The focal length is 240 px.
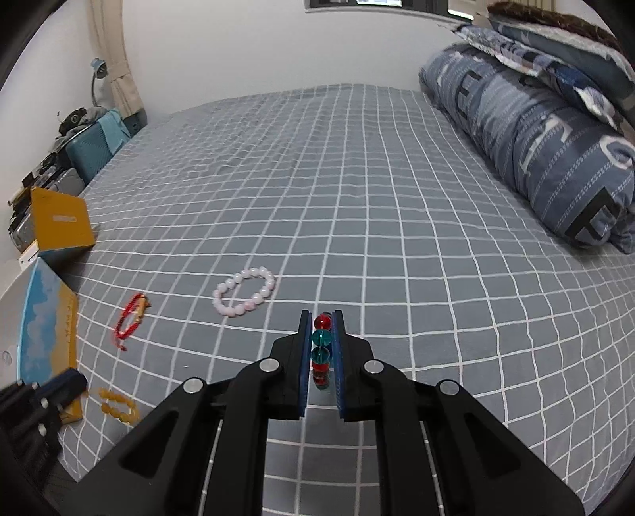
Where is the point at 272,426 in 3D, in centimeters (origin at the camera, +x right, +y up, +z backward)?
(-4.5, -14.8, -17.6)

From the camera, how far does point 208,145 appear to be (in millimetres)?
661

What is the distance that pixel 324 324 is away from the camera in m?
0.119

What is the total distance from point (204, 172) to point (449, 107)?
749mm

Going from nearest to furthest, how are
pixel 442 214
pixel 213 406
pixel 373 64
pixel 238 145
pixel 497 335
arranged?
pixel 213 406 → pixel 497 335 → pixel 442 214 → pixel 238 145 → pixel 373 64

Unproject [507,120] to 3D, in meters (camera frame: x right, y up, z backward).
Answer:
(0.381, 0.287, -0.339)

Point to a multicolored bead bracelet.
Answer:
[322,349]

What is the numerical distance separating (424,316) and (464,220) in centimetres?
20.1

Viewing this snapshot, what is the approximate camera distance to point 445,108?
65.1 centimetres

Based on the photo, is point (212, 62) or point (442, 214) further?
point (212, 62)

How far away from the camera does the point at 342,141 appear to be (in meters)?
0.580

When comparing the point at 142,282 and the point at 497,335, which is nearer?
the point at 497,335

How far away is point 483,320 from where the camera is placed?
0.219m

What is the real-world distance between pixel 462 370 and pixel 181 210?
0.519 meters

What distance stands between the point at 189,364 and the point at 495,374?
316mm

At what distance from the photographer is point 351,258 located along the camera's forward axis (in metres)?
0.305

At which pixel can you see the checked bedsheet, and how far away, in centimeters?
(397, 238), 32.4 centimeters

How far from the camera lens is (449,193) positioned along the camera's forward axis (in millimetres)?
401

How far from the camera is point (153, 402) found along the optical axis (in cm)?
18.0
